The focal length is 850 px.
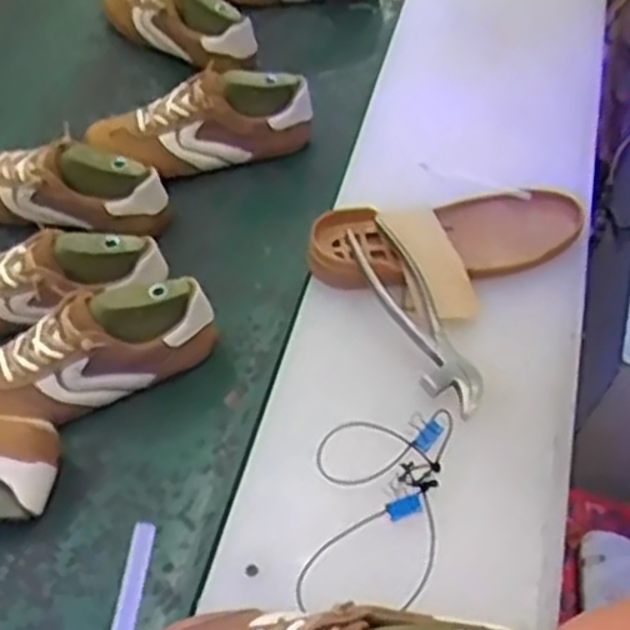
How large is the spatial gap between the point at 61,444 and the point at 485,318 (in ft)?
1.286

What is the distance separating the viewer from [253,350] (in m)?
0.816

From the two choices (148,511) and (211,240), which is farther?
(211,240)

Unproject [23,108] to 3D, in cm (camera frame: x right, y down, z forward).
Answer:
(-35.9, -25.4, 104.1)

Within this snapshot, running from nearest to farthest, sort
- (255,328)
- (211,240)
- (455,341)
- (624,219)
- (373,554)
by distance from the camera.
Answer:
1. (373,554)
2. (455,341)
3. (255,328)
4. (211,240)
5. (624,219)

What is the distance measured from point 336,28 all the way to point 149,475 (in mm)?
781

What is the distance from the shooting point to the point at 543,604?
2.022ft

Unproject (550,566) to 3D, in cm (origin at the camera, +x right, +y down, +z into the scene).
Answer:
(17.5, 18.8, 64.1)

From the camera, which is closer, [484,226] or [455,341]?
[455,341]

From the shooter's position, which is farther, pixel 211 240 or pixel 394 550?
pixel 211 240

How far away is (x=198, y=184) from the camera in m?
0.982

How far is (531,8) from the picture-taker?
1204 millimetres

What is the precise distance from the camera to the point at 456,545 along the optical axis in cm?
66.8

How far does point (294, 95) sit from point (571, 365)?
0.451m

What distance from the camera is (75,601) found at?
0.655 metres

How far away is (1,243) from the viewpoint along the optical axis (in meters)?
0.937

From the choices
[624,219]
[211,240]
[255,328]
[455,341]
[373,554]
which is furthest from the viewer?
[624,219]

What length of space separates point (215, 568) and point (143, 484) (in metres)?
0.130

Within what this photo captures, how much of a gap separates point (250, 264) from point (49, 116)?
351 millimetres

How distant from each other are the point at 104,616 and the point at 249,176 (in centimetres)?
53.0

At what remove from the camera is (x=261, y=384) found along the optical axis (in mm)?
782

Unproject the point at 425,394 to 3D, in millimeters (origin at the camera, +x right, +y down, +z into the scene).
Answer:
(92, 66, 719)

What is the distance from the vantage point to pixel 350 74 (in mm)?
1142
